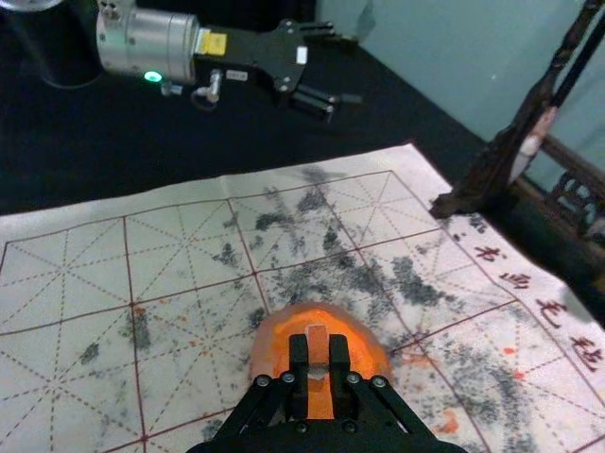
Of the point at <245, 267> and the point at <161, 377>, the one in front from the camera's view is the point at <161, 377>.
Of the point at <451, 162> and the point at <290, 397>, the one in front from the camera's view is the point at <290, 397>.
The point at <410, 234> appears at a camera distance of 364 millimeters.
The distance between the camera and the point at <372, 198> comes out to 399 millimeters.
